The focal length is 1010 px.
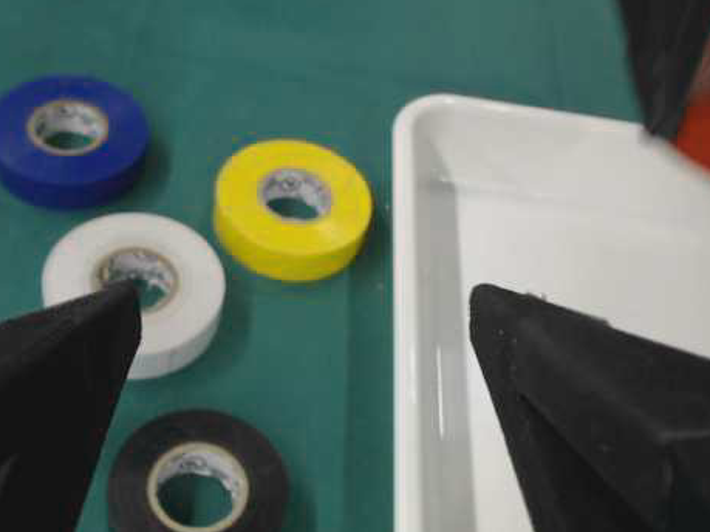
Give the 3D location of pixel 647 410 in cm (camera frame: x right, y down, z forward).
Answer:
(2.7, 1.4, 9.5)

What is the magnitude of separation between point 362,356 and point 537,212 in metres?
0.135

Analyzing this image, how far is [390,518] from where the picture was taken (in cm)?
38.8

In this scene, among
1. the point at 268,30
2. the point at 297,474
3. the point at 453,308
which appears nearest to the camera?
the point at 297,474

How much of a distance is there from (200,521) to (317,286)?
4.97 inches

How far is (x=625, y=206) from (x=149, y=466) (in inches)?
11.26

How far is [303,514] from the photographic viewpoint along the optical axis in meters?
0.381

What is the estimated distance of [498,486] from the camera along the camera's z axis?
1.330 ft

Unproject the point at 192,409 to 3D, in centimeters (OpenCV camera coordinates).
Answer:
(-6.5, 5.7, 39.9)

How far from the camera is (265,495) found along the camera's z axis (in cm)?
36.3

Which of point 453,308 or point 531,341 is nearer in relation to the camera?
point 531,341

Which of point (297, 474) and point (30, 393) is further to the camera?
point (297, 474)

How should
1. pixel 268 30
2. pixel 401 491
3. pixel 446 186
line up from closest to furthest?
pixel 401 491
pixel 446 186
pixel 268 30

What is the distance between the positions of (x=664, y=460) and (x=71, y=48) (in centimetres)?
48.6

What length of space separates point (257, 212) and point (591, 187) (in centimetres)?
17.7

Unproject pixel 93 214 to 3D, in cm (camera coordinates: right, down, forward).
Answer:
(-12.0, -2.4, 45.6)

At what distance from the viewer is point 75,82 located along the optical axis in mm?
483

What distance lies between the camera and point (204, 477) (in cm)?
38.0

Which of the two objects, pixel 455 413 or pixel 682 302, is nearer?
pixel 455 413

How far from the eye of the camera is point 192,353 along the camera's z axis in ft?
1.342

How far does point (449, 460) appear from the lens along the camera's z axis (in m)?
0.408

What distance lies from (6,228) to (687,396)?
1.279 ft

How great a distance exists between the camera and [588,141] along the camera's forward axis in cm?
50.0
